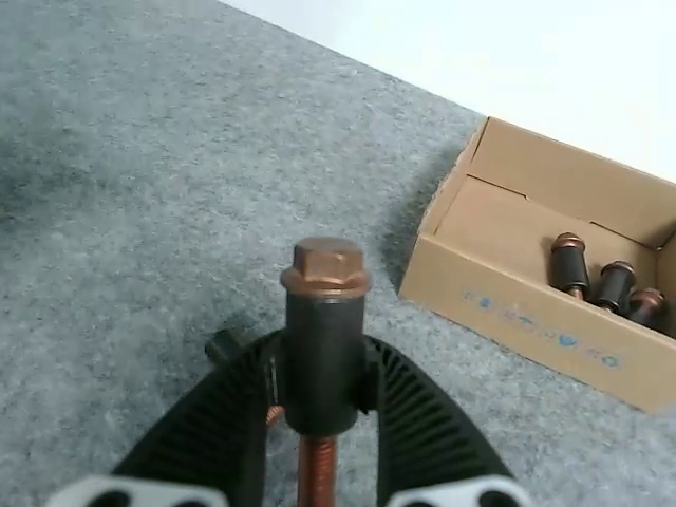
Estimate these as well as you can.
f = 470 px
The camera is separated from the surface at [593, 310] by 22.8 cm.
From the surface at [12, 411] to the surface at [593, 310] it is 26.3 cm.
The camera's distance to the surface at [589, 490] is greater than its distance to the surface at [254, 413] by 12.2 cm.
The distance between the lens and the surface at [12, 411] is 20.0 cm.
